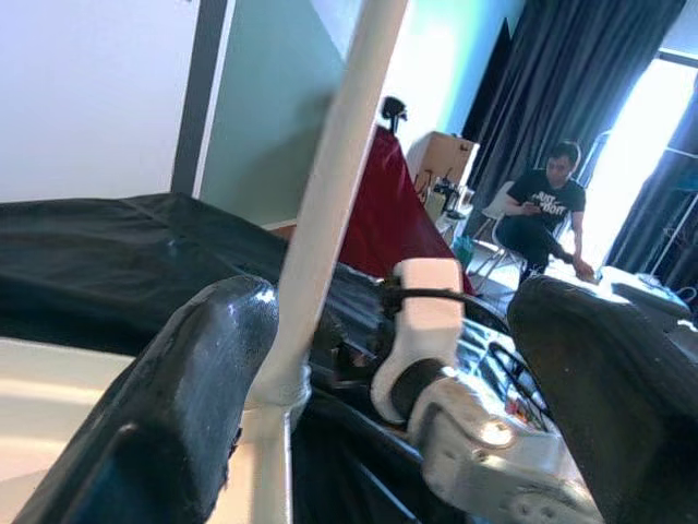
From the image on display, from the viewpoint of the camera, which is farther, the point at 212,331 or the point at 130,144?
the point at 130,144

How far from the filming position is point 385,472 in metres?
0.336

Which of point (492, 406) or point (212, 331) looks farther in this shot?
point (492, 406)

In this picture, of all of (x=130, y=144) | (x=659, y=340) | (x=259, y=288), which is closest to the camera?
(x=659, y=340)

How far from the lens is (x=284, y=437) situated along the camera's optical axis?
0.991 feet

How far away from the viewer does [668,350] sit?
6.5 centimetres

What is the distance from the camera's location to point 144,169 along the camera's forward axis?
2.694ft

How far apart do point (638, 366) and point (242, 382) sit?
0.066 metres

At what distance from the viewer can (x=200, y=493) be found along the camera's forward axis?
2.48 inches

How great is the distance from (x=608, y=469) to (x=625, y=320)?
0.024 metres

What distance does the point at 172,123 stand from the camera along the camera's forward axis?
2.752 feet

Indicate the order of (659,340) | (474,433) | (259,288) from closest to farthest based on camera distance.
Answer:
(659,340) → (259,288) → (474,433)

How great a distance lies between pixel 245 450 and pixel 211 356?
272 mm

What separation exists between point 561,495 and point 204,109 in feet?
2.884

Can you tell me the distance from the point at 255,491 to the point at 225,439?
239mm

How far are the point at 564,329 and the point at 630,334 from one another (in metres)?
0.013

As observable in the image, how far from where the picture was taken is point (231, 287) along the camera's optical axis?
0.085 metres

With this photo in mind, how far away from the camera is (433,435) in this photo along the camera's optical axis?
0.283 metres

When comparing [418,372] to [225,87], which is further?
[225,87]

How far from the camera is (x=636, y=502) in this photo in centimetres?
6.4

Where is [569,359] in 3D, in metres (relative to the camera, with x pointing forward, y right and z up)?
(0.080, 0.039, -0.017)

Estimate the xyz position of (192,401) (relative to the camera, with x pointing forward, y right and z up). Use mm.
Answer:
(61, -23, -19)

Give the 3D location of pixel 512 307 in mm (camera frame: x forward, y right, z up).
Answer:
(102, 36, -10)
